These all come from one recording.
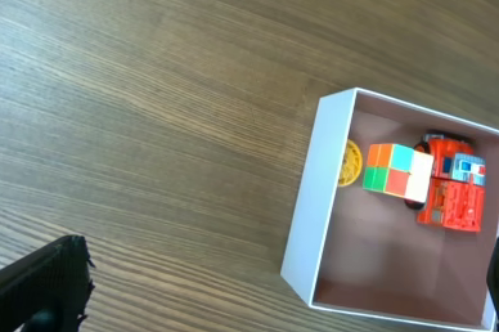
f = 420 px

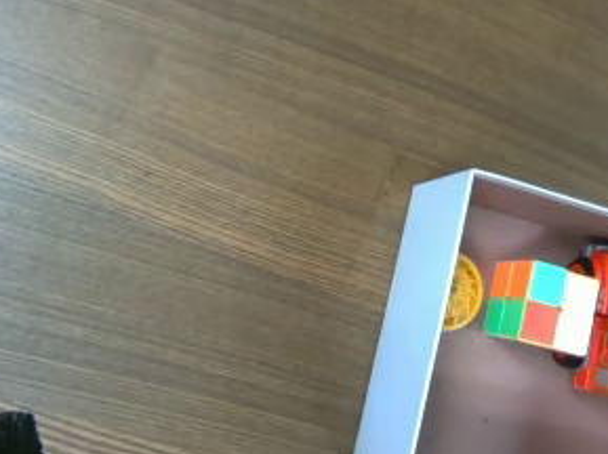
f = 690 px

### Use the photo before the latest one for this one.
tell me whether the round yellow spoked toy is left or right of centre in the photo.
right

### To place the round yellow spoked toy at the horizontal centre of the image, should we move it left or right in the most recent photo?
left

